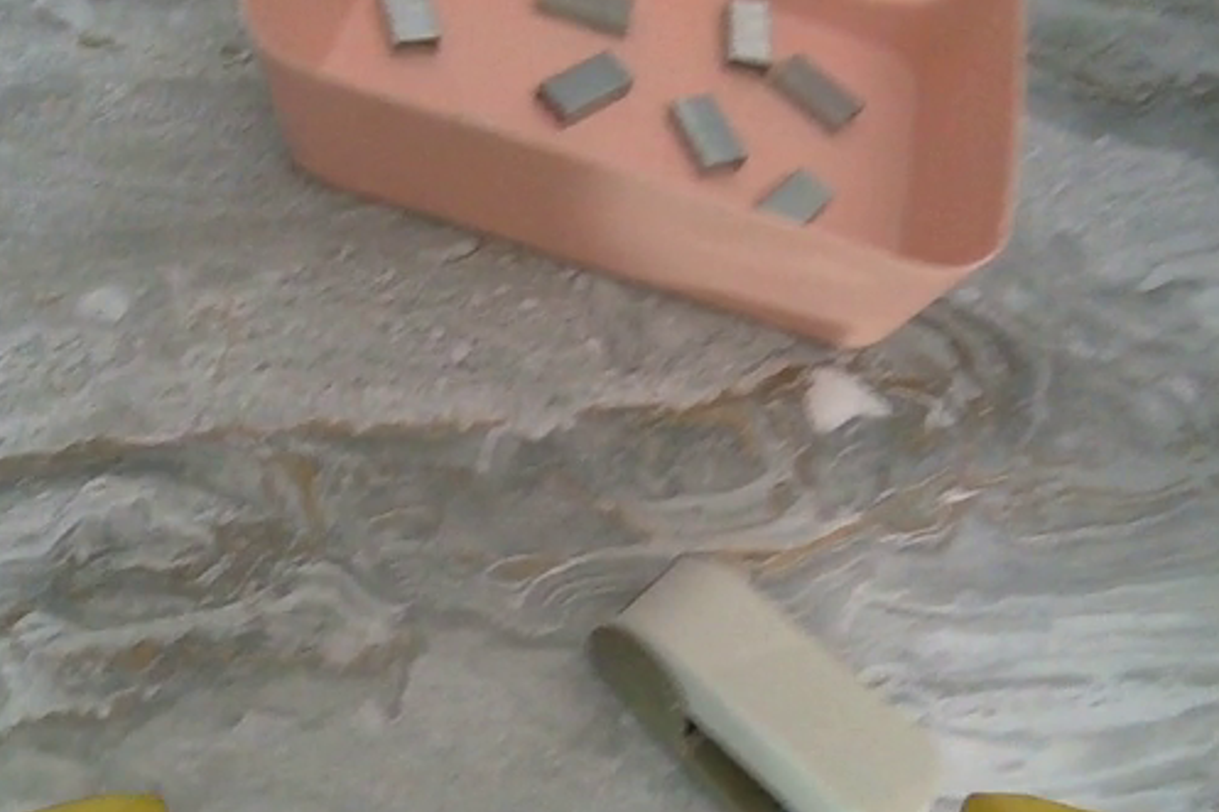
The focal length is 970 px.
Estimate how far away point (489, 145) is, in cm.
20.9
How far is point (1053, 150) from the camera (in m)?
0.295
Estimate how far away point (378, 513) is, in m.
0.213
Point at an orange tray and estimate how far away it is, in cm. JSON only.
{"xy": [611, 217], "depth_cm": 22.2}
